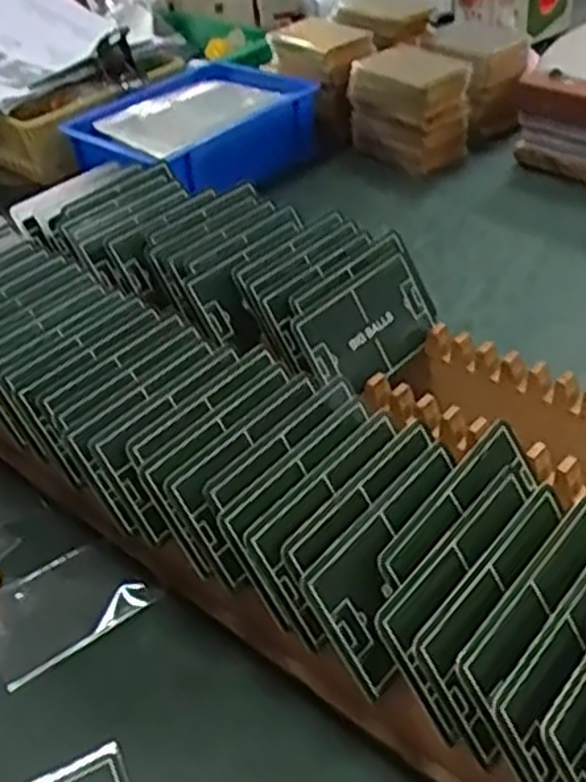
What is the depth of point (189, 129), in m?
0.734
